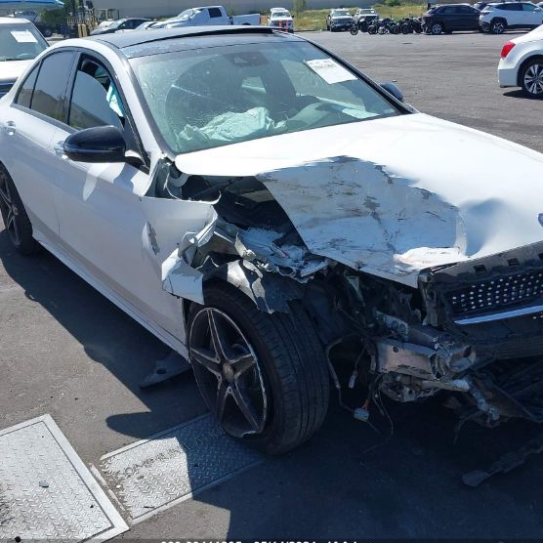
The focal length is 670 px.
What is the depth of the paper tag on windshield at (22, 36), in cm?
1052.3
